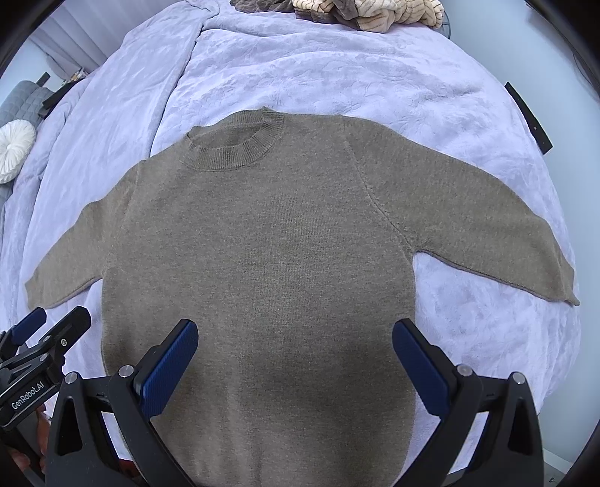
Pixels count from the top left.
Question: Find the depth of the point at (x=275, y=350).
Answer: 21.4 centimetres

Question: Find the depth of the point at (x=411, y=410).
Answer: 17.3 centimetres

Question: Find the depth of the point at (x=336, y=417).
Answer: 18.3 centimetres

Question: Find the depth of the point at (x=283, y=185).
Answer: 25.5 centimetres

Question: Find the depth of the point at (x=404, y=188).
Answer: 23.3 centimetres

